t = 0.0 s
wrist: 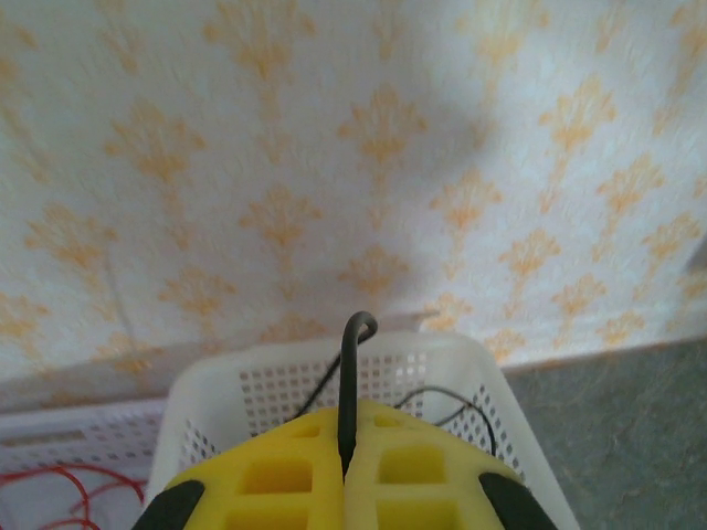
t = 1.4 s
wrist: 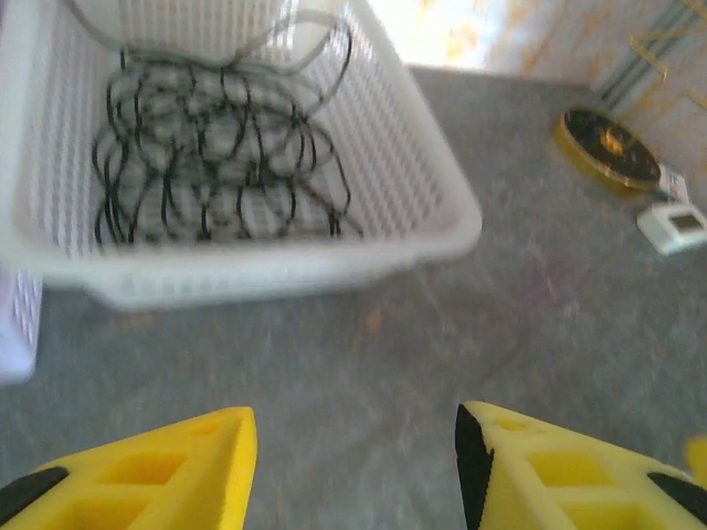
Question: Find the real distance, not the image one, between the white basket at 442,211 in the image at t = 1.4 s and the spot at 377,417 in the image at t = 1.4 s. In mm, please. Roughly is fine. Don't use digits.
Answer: one hundred forty-six millimetres

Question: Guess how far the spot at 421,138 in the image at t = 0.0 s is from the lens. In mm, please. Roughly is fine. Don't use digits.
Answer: two hundred ninety-four millimetres

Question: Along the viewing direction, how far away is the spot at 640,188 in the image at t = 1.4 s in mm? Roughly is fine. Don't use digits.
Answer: five hundred forty-nine millimetres

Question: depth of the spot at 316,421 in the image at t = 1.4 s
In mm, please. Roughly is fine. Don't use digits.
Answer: two hundred eighty millimetres

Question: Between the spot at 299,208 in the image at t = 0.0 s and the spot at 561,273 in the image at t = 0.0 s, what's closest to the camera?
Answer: the spot at 299,208 in the image at t = 0.0 s

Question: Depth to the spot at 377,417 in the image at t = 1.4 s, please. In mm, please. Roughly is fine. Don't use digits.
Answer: two hundred ninety-three millimetres

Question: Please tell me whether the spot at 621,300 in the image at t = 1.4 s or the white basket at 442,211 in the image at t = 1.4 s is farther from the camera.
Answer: the spot at 621,300 in the image at t = 1.4 s

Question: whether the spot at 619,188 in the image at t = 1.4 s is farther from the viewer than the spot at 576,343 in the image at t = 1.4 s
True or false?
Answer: true

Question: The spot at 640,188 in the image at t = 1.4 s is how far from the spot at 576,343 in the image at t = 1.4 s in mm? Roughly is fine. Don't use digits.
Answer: two hundred eighty-seven millimetres

